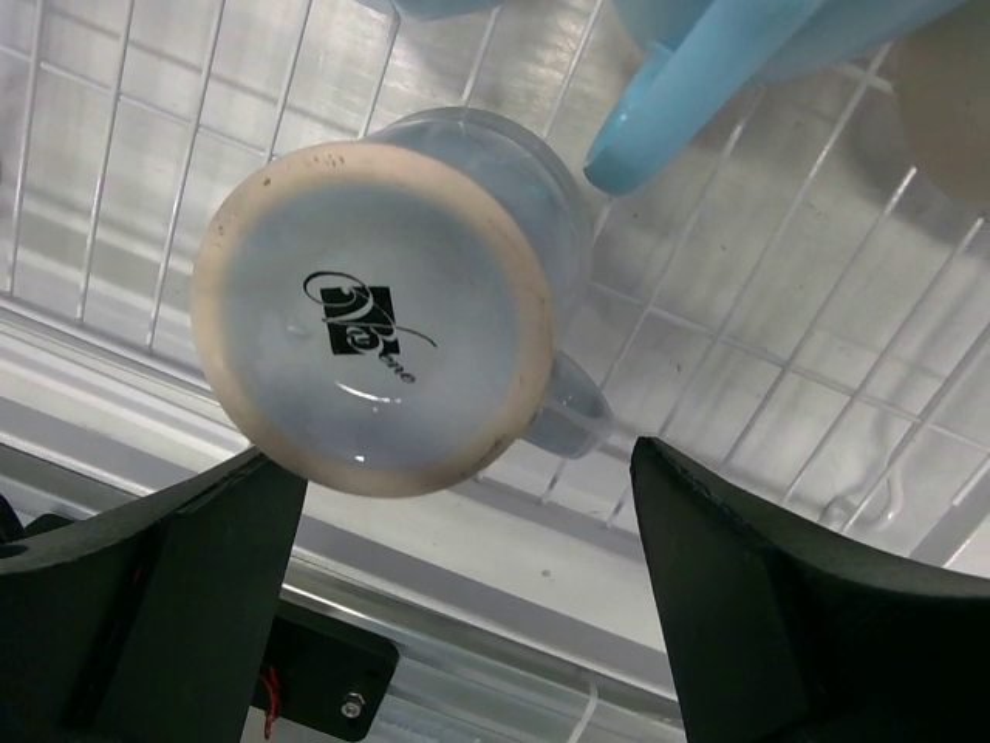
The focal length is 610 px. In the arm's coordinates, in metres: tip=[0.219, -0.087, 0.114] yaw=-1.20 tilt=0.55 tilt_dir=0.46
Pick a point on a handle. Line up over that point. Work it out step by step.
Handle: at (686, 84)
Where the gripper would land: (496, 333)
Gap right in the picture ~ 0.042 m
Gap up in the picture ~ 0.080 m
Picture right, in the arm's axes = (cos(yaw), sin(yaw)) = (cos(-1.20), sin(-1.20)) = (0.362, -0.932)
Picture up, in the arm's axes = (-sin(yaw), cos(yaw)) = (0.932, 0.362)
Move = gap right * picture right + gap up * picture up = 0.042 * (0.362, -0.932) + 0.080 * (0.932, 0.362) = (0.090, -0.010) m
Target = tip + move = (0.219, -0.087) + (0.090, -0.010) = (0.309, -0.097) m
Distance to move = sqrt(0.090**2 + (-0.010)**2) = 0.091 m
Lined up before moving (within 0.02 m)? 0.091 >= 0.02, so no
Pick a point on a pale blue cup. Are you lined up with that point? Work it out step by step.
Pale blue cup: at (709, 47)
Where the gripper would land: (496, 333)
Gap right in the picture ~ 0.044 m
Gap up in the picture ~ 0.086 m
Picture right, in the arm's axes = (cos(yaw), sin(yaw)) = (cos(-1.20), sin(-1.20)) = (0.362, -0.932)
Picture up, in the arm's axes = (-sin(yaw), cos(yaw)) = (0.932, 0.362)
Move = gap right * picture right + gap up * picture up = 0.044 * (0.362, -0.932) + 0.086 * (0.932, 0.362) = (0.096, -0.010) m
Target = tip + move = (0.219, -0.087) + (0.096, -0.010) = (0.315, -0.097) m
Distance to move = sqrt(0.096**2 + (-0.010)**2) = 0.097 m
Lined up (within 0.02 m)? 0.097 >= 0.02, so no
